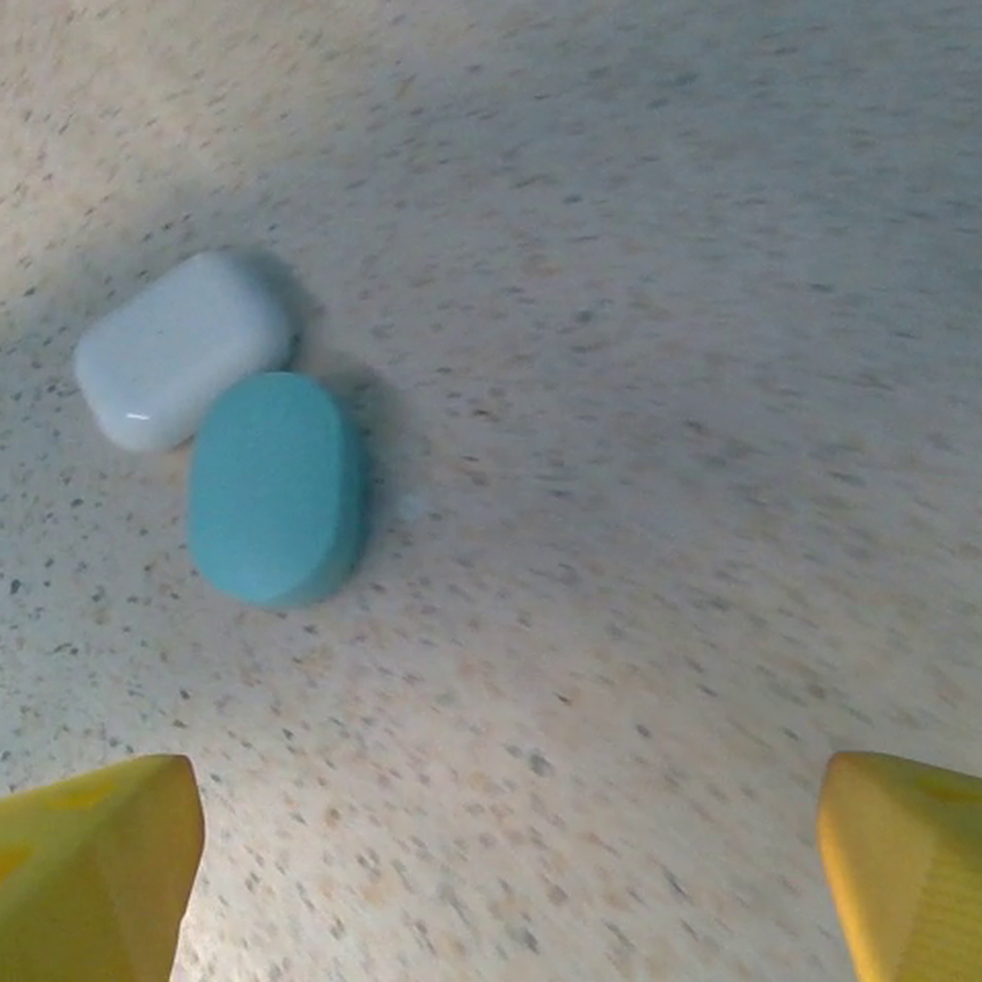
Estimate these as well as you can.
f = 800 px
- In this wrist-cam shot, is the pale white case at 183,348 on the left or the right side of the fingers?
= left
- In this wrist-cam shot, is the teal case at 273,487 on the left or the right side of the fingers?
= left
- In gripper-forward terms, how far away is the teal case at 273,487 from the tips (mm)? Number only.
= 107
